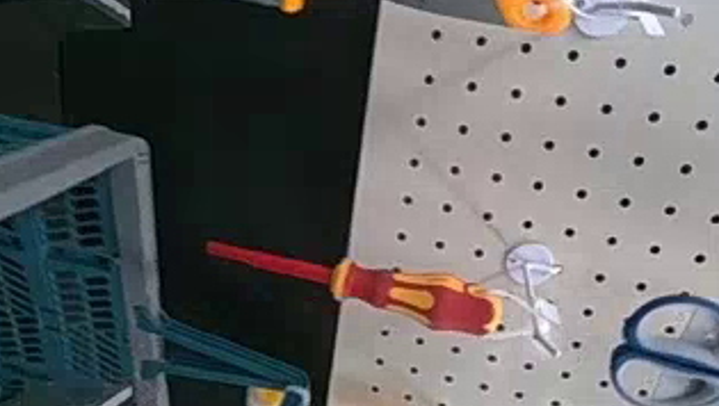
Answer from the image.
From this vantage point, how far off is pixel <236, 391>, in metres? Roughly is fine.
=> 0.47 m.
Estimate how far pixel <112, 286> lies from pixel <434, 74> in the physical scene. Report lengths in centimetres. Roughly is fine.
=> 25 cm.
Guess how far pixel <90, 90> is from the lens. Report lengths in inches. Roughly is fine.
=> 16 in.
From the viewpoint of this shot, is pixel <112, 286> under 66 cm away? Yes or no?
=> Yes.
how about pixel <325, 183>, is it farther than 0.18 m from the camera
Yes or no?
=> Yes.
